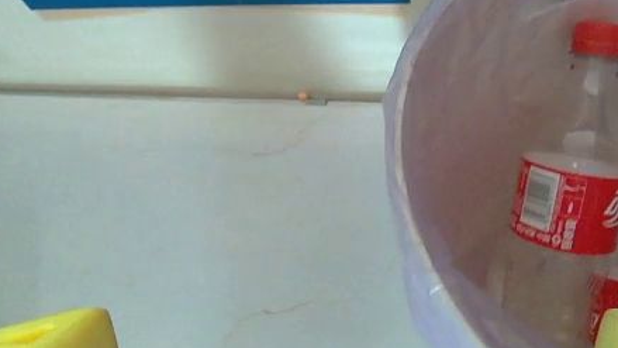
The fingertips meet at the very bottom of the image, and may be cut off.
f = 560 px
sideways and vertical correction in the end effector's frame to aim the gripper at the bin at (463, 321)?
right: 35 millimeters, down: 59 millimeters
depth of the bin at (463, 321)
176 millimeters
